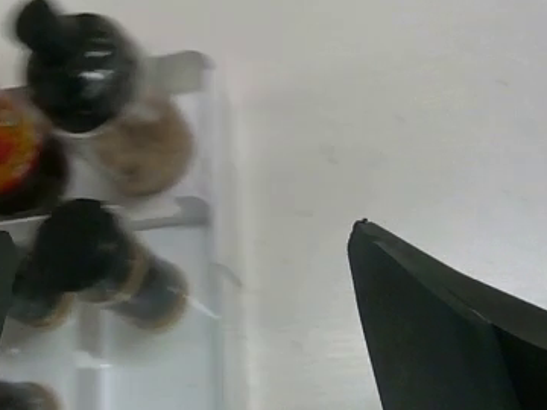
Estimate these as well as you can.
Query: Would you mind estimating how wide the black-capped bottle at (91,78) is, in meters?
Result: Looks like 0.056 m.
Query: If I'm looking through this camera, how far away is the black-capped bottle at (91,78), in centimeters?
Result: Around 27.9 cm.
